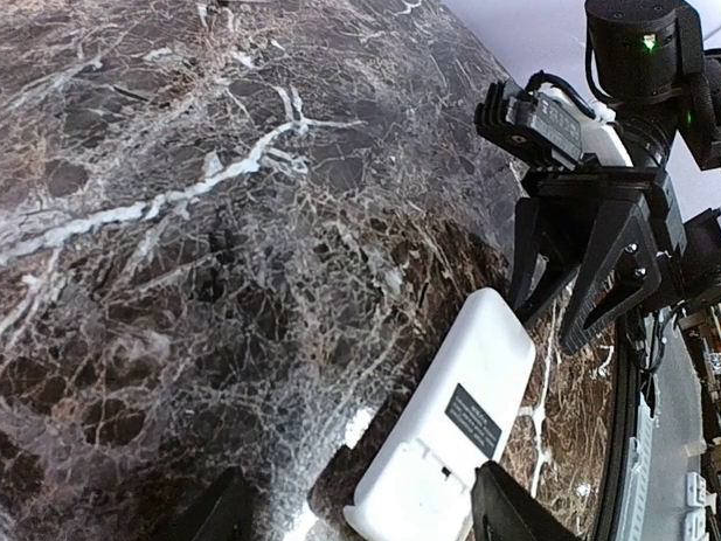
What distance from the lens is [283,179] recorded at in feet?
0.558

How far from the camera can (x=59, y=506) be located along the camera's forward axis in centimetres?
7.7

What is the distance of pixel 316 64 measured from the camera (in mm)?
217

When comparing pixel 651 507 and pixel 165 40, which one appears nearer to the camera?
pixel 165 40

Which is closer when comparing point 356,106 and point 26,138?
point 26,138

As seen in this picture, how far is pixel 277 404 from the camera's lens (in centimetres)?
13.2

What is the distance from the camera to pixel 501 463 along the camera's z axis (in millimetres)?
187

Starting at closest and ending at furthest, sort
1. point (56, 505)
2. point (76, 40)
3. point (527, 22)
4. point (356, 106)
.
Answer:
point (56, 505)
point (76, 40)
point (356, 106)
point (527, 22)

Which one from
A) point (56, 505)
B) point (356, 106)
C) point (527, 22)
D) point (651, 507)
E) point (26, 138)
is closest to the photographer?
point (56, 505)

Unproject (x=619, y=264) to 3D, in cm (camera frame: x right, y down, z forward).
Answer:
(14.2, -0.3, 18.9)

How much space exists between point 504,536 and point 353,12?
0.337 metres

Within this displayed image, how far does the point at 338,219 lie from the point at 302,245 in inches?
1.02

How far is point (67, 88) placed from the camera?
120 millimetres

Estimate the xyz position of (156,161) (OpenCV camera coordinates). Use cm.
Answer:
(-7.8, -4.2, 13.6)

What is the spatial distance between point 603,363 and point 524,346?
6.98 inches

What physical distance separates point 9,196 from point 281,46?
16.7cm

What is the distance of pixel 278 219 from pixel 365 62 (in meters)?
0.156

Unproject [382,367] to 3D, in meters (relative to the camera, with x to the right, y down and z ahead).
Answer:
(0.009, 0.041, 0.165)

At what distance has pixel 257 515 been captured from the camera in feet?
0.365

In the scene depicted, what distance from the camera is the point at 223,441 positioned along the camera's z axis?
0.380 ft

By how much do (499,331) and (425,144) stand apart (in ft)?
0.429

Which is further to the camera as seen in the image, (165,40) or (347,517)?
(165,40)

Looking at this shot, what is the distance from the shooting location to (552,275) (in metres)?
0.239
